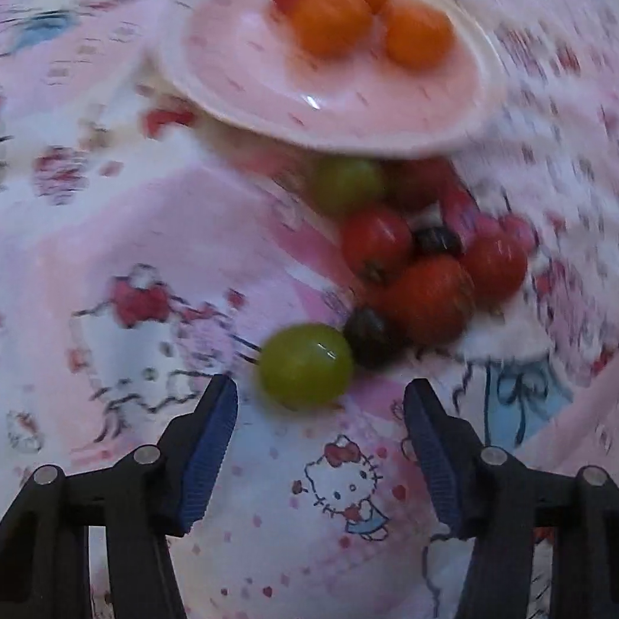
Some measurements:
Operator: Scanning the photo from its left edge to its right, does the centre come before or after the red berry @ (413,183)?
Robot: before
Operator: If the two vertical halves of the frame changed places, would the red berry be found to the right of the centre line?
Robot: no
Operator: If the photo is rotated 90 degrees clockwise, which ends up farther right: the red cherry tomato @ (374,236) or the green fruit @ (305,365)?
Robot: the red cherry tomato
